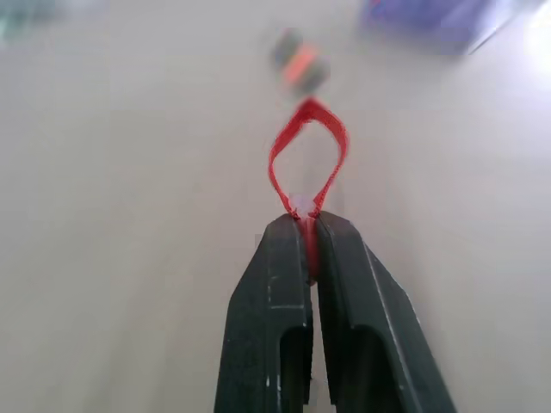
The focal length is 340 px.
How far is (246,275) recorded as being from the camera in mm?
71

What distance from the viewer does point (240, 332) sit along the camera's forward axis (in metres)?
0.061

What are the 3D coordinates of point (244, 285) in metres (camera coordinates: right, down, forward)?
(-0.006, 0.016, 0.069)

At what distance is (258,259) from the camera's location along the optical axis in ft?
0.245

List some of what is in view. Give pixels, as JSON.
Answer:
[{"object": "red keychain", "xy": [306, 158]}]

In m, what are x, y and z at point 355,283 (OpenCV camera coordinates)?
(0.015, 0.014, 0.065)

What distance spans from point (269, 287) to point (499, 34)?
32.9 cm

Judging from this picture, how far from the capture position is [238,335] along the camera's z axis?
0.198ft

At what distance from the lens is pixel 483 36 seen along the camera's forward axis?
27.9cm

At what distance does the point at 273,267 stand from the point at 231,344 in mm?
18

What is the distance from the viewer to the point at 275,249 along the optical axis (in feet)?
0.250

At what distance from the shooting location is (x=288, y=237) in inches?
3.17

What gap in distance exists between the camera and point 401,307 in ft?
0.209
